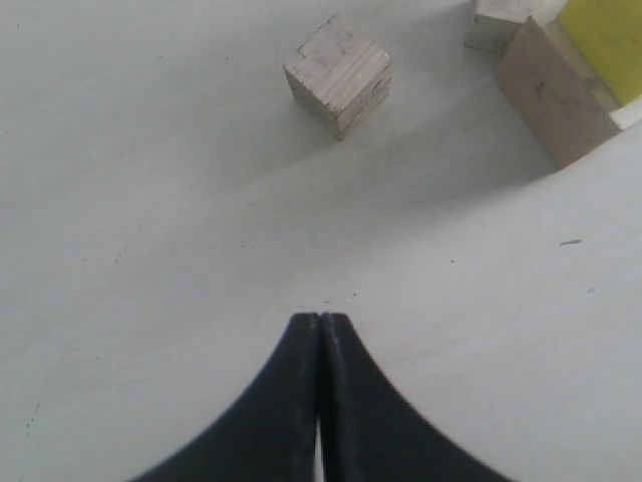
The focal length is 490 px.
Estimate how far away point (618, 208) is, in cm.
32.6
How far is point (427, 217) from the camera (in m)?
0.336
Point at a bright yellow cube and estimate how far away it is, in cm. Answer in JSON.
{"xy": [605, 27], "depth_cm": 24.0}
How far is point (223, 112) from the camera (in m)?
0.363
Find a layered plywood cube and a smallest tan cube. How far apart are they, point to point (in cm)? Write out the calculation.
Layered plywood cube: pixel (569, 107), depth ≈ 28.8 cm
Smallest tan cube: pixel (339, 74), depth ≈ 30.7 cm
Gap across the image ≈ 13.4 cm
Depth gap = 30.7 − 28.8 = 1.9 cm
Total distance = √(gap across the image² + depth gap²) = √(13.4² + 1.9²) = 13.5 cm
